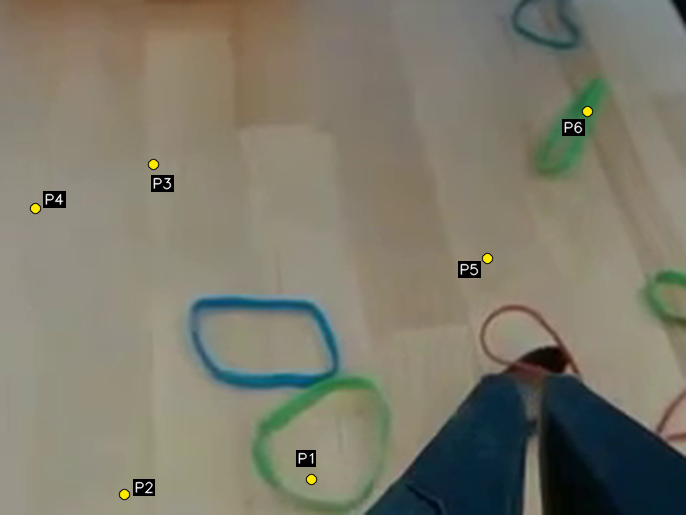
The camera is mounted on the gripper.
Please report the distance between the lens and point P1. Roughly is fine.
Approx. 35 centimetres.

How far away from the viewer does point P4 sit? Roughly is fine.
Approx. 42 centimetres.

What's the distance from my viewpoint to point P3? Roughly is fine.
Approx. 44 centimetres.

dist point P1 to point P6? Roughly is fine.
Approx. 26 centimetres.

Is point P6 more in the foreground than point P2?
No.

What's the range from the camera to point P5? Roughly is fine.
Approx. 41 centimetres.

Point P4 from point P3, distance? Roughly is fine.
Approx. 6 centimetres.

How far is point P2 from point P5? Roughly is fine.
Approx. 19 centimetres.

